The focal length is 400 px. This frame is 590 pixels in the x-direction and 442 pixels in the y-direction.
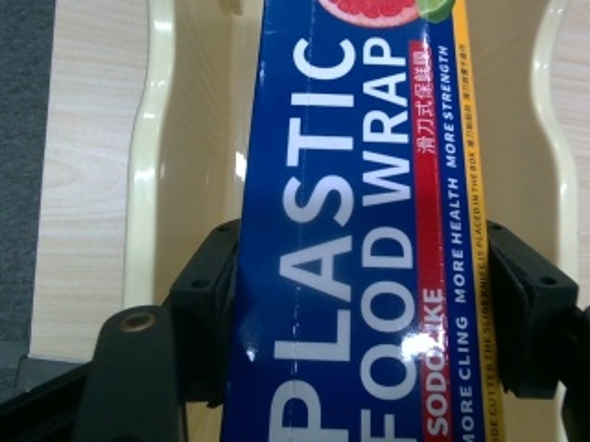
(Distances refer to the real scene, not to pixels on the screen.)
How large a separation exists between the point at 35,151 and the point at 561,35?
1.01 meters

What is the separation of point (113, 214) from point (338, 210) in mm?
241

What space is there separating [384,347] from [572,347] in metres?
0.03

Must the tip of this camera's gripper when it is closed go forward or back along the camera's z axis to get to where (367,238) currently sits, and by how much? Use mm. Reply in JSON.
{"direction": "back", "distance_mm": 26}

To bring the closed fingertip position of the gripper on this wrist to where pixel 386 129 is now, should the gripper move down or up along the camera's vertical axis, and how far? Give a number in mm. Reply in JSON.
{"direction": "up", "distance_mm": 29}

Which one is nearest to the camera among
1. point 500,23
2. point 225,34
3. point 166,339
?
point 166,339

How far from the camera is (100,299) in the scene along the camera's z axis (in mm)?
287

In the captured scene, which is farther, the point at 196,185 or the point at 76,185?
the point at 76,185

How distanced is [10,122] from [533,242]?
42.74 inches

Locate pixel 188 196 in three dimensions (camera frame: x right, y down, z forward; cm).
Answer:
(-4.7, -1.1, 18.3)

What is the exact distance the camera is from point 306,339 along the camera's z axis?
8.1cm

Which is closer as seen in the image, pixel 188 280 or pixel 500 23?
pixel 188 280

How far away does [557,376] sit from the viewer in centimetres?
7.4

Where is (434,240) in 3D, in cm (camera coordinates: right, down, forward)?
(3.0, 0.4, 8.6)

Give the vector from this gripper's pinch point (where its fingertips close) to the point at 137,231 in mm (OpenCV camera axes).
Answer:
(-69, -4, 25)

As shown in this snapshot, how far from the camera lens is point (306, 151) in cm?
9.3

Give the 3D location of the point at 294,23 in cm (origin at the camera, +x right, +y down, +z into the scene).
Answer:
(0.0, -5.5, 11.1)

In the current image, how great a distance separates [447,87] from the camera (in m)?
0.10

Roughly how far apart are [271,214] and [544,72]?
6.02 inches

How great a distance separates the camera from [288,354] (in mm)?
80

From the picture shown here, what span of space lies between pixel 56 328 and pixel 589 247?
41.5 cm

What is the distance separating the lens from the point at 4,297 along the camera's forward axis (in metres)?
0.92

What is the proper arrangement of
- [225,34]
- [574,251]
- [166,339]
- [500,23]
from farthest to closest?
[225,34] → [500,23] → [574,251] → [166,339]

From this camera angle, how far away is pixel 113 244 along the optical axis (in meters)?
0.29

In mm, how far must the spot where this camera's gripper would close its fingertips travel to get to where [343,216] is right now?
26

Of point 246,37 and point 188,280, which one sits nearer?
point 188,280

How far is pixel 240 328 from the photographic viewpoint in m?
0.08
